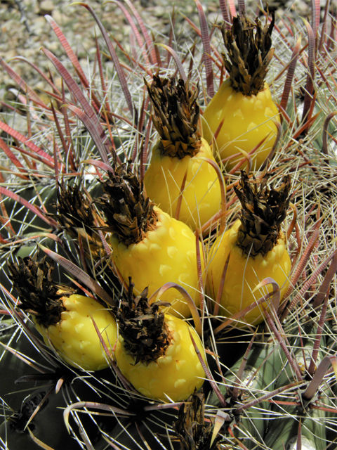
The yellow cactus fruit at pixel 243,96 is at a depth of 27.9cm.
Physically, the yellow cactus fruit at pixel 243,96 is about 7.0cm in length.
